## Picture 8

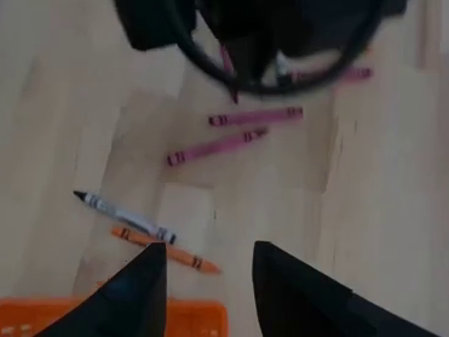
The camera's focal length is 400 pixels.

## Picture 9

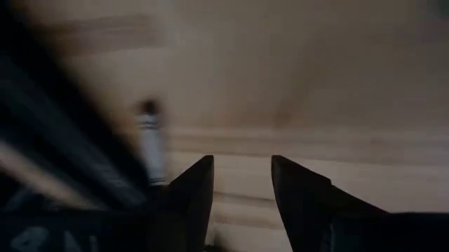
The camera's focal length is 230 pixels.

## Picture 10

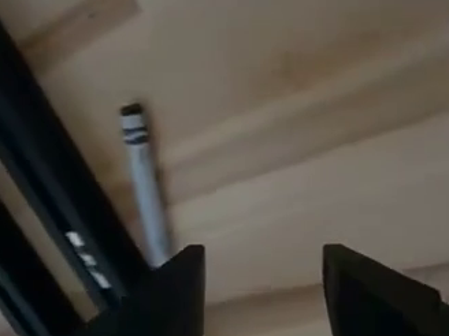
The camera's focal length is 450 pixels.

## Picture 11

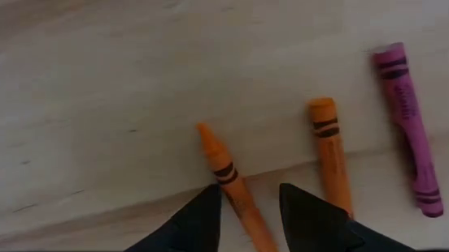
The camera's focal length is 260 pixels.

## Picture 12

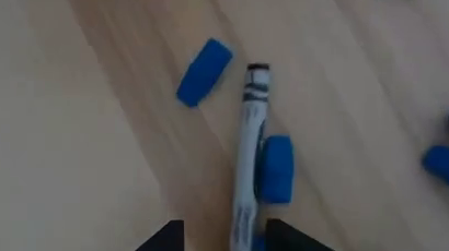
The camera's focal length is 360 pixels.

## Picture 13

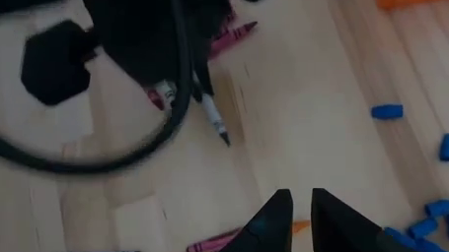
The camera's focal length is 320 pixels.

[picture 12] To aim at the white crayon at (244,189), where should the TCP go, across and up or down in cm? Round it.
Right by 1 centimeter, up by 1 centimeter
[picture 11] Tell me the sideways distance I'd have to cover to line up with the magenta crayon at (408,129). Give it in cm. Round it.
Right by 6 centimeters
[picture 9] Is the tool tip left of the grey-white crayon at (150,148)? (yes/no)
No
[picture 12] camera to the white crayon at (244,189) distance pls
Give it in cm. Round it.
13 centimeters
